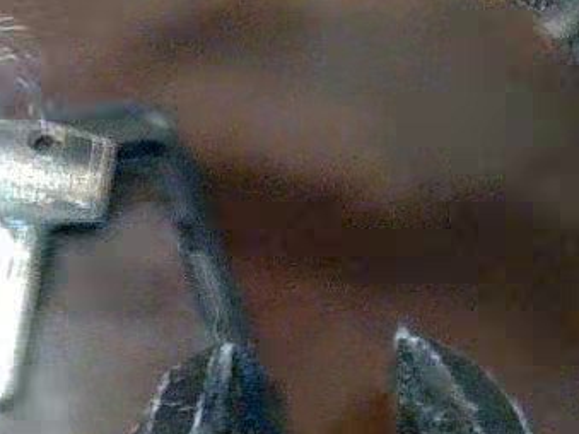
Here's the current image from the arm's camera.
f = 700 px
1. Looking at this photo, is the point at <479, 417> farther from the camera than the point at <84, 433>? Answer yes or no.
no
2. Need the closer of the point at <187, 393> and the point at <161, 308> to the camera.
It looks like the point at <187, 393> is nearer.
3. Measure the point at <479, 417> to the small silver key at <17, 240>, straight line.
About 81 mm apart.
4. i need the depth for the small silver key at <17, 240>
Somewhere near 118 mm.
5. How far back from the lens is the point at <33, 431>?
Looks like 102 mm.
